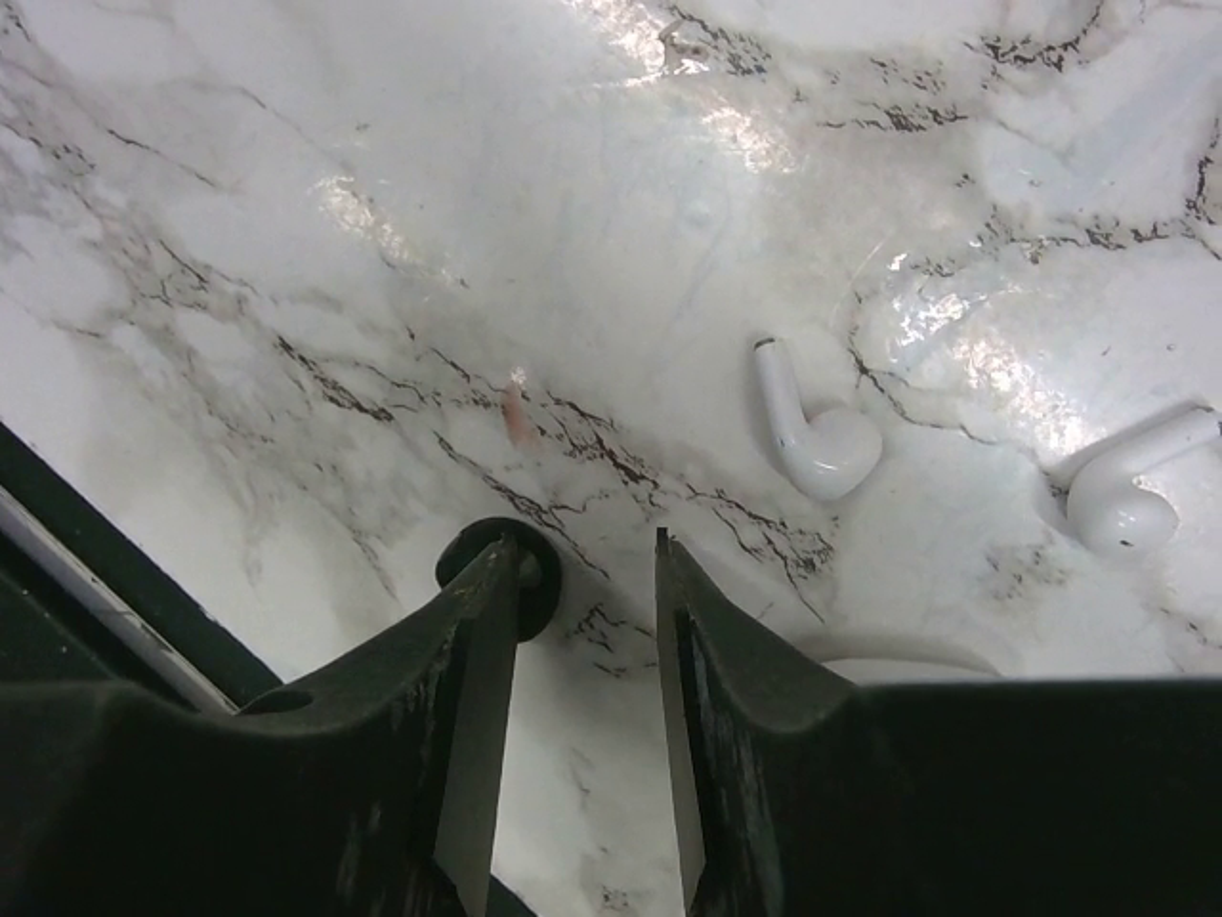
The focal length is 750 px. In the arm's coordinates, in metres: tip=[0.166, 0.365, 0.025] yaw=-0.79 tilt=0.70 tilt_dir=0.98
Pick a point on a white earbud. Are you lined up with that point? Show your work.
White earbud: at (829, 453)
Going straight down, the gripper lands at: (596, 544)
Offset right in the image ≈ 0.046 m
Offset up in the image ≈ 0.022 m
Image right, in the arm's axes = (cos(yaw), sin(yaw)) = (cos(-0.79), sin(-0.79)) = (0.704, -0.710)
Image up, in the arm's axes = (-sin(yaw), cos(yaw)) = (0.710, 0.704)
Move = offset right * image right + offset up * image up = 0.046 * (0.704, -0.710) + 0.022 * (0.710, 0.704) = (0.048, -0.017) m
Target = tip + move = (0.166, 0.365) + (0.048, -0.017) = (0.214, 0.348) m
Distance to move = sqrt(0.048^2 + (-0.017)^2) = 0.051 m
Lined up (within 0.02 m)? 0.051 >= 0.02, so no
